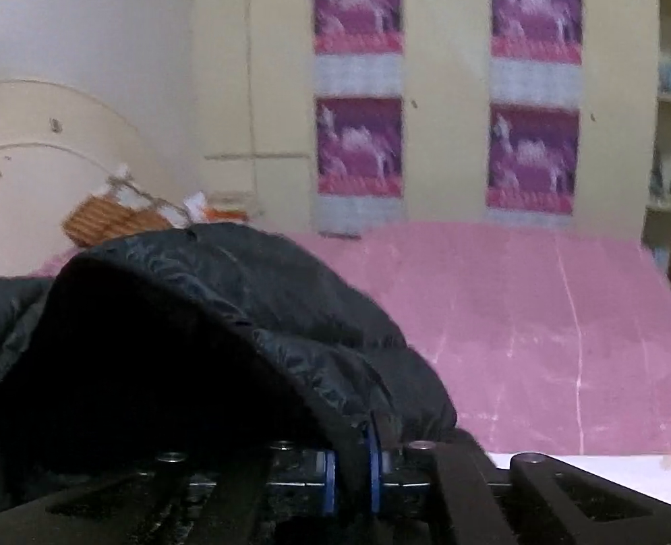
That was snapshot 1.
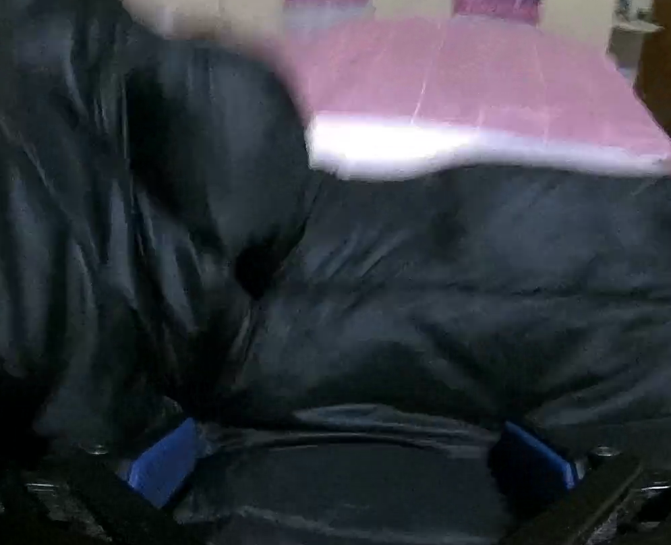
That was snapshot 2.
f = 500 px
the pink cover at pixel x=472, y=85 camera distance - 116 centimeters
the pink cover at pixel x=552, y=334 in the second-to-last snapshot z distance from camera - 100 centimeters
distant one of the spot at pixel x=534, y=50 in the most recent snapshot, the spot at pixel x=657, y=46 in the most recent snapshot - The spot at pixel x=657, y=46 in the most recent snapshot
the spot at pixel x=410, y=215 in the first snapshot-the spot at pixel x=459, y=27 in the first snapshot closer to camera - The spot at pixel x=459, y=27 in the first snapshot
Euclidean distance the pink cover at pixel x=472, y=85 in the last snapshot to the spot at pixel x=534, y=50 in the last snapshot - 48 centimeters
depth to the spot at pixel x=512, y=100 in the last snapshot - 109 centimeters
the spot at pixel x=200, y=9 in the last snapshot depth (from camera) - 210 centimeters
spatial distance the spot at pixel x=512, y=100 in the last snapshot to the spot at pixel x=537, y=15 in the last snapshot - 117 centimeters
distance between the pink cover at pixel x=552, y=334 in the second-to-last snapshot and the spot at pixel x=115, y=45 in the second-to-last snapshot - 174 centimeters
